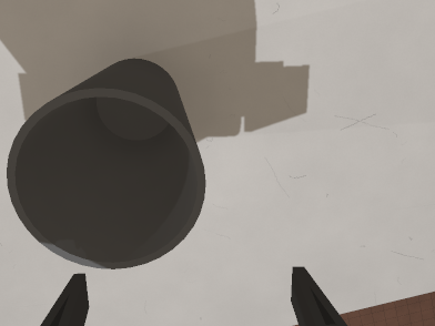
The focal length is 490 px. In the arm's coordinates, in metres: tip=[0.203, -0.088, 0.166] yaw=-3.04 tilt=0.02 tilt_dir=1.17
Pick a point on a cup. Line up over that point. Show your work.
Cup: at (109, 169)
Where the gripper would land: (187, 137)
Offset right in the picture ≈ -0.039 m
Offset up in the picture ≈ -0.001 m
Picture right, in the arm's axes = (cos(yaw), sin(yaw)) = (cos(-3.04), sin(-3.04)) = (-0.995, -0.101)
Picture up, in the arm's axes = (-sin(yaw), cos(yaw)) = (0.101, -0.995)
Move = offset right * picture right + offset up * picture up = -0.039 * (-0.995, -0.101) + (-0.001) * (0.101, -0.995) = (0.039, 0.005) m
Goal = tip + move = (0.203, -0.088) + (0.039, 0.005) = (0.242, -0.083) m
Distance to move = sqrt(0.039^2 + 0.005^2) = 0.039 m
Lined up to begin with (within 0.02 m)? 0.039 >= 0.02, so no
